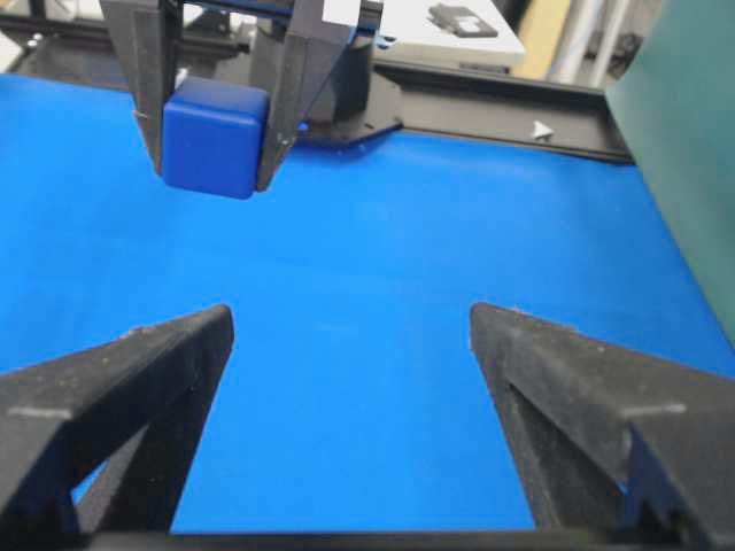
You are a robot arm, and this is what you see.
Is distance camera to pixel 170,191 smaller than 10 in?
No
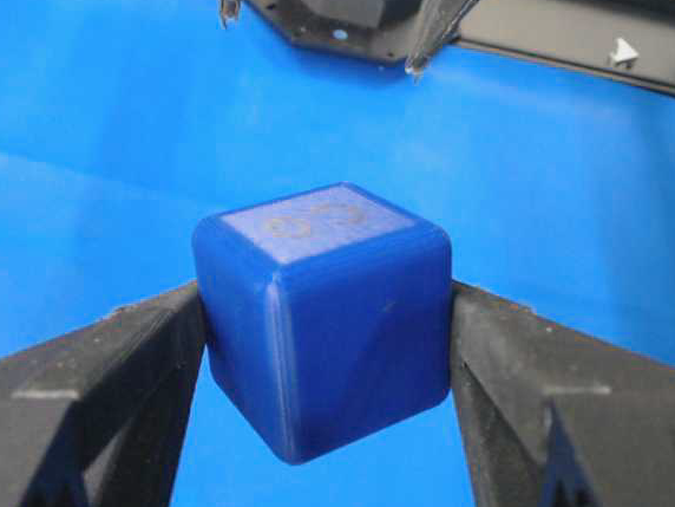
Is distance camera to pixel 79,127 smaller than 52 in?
Yes
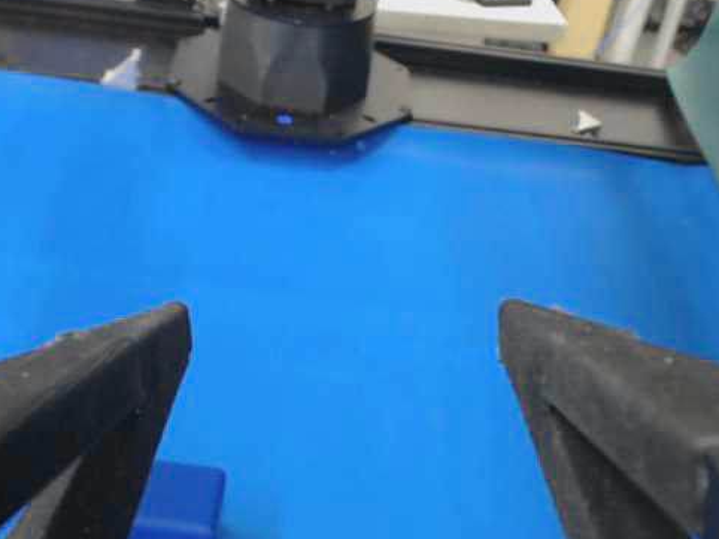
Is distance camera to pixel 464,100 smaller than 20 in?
No
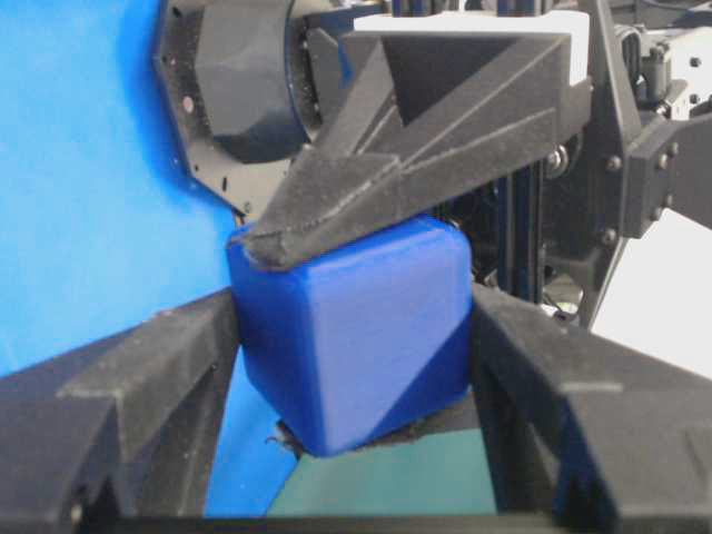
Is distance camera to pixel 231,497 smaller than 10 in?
No
